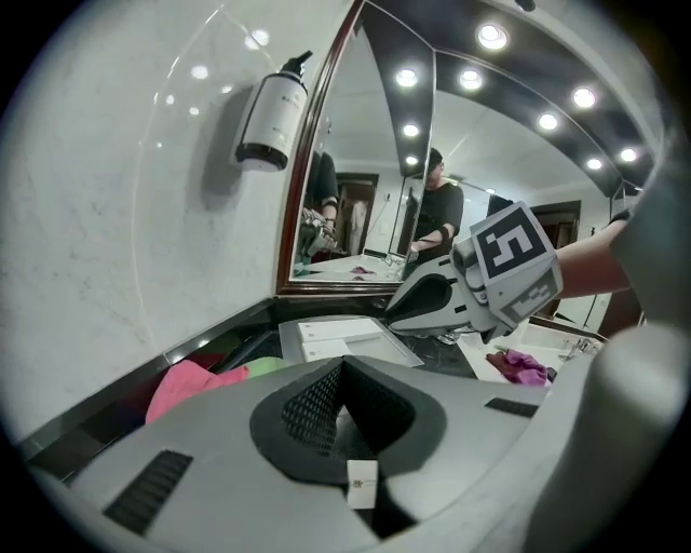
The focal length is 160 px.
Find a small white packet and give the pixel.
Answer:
[362, 483]

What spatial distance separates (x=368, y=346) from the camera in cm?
32.6

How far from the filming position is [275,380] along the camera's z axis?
0.069 m

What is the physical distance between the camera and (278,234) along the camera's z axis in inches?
11.75

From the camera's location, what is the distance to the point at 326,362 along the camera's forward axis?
0.316ft

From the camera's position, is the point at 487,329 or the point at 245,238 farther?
the point at 245,238

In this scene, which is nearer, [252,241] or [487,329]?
[487,329]

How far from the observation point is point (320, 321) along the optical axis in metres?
0.369

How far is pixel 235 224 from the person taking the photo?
0.656 feet

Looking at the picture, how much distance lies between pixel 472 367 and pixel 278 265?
55.3 cm

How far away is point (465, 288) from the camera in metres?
0.143

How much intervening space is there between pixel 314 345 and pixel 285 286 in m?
0.139

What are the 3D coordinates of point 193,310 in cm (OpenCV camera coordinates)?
(-18.7, 4.7, 16.3)

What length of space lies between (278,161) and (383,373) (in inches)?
8.37

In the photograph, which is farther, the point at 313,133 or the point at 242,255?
the point at 313,133

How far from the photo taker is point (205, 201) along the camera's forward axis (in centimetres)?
14.6

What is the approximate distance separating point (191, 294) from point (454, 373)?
20.86 inches

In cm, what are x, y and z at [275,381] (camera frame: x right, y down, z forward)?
(-3.2, 5.3, 6.8)
